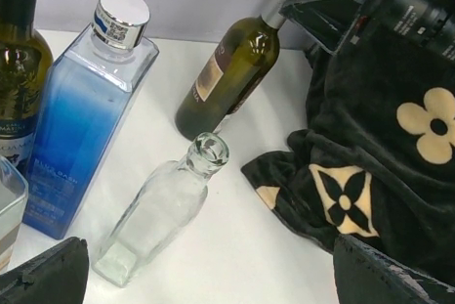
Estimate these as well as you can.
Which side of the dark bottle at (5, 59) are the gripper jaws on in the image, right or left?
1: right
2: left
1
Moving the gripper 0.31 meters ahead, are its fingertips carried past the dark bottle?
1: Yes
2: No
1
